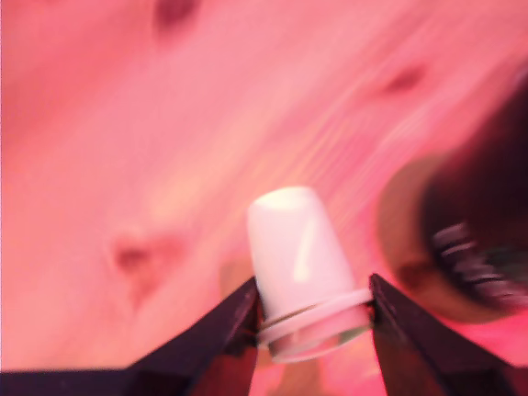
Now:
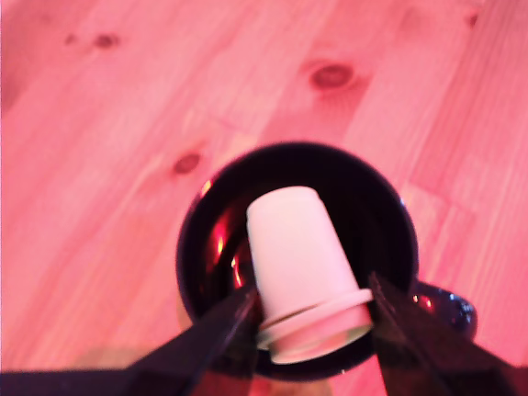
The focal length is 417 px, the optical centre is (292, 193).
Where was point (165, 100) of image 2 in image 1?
[392, 20]
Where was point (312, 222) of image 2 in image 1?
moved
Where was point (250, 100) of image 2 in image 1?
[480, 41]
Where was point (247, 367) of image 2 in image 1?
on the gripper
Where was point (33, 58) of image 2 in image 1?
out of view
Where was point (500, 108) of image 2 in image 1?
out of view
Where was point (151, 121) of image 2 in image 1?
[374, 35]
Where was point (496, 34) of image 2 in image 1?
out of view
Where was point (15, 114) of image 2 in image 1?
out of view
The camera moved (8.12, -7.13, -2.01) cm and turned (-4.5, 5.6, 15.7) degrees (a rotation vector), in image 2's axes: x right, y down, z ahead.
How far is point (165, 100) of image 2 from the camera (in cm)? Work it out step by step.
Match in image 1: (392, 20)
Lens distortion: small
With the camera's turn undone = (392, 20) rotated by (4.5, -5.6, -15.7) degrees = (297, -33)
Shift in y = -33 - 100 = -133 px
Pixels from centre = -33 - 193 = -226 px
Depth = (focal length * move down - pixels from centre * move ahead) / shift = (417 * (-7.13) - (-226) * (-2.01)) / (-133) = (-2973.21 - 454.26) / (-133) = -3427.47 / (-133) = 25.8 cm
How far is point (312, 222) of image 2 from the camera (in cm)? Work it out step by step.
Match in image 1: it moved, so can't triangulate
Depth by eye: about 12.2 cm
